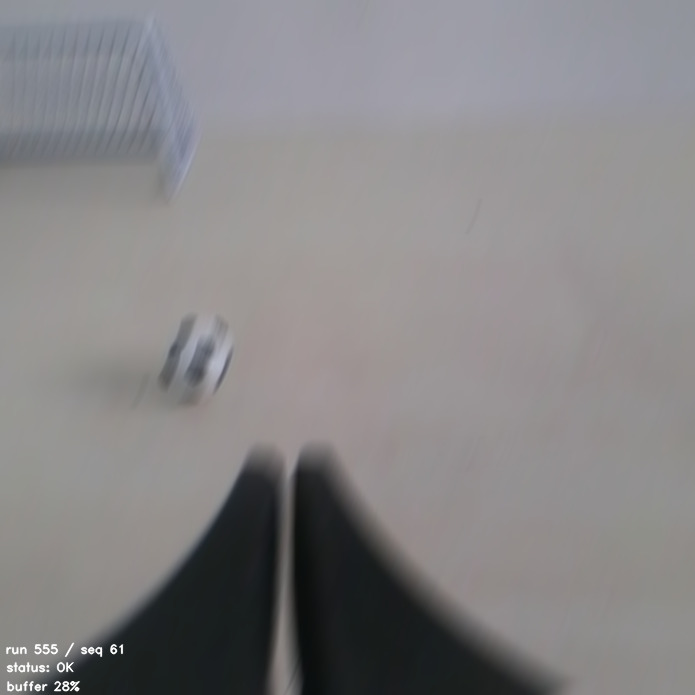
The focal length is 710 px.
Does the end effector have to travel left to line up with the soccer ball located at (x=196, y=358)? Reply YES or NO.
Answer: YES
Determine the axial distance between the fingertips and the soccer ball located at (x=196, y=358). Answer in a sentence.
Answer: In the gripper's forward direction, the gap from the tips to the soccer ball located at (x=196, y=358) measures 9.4in.
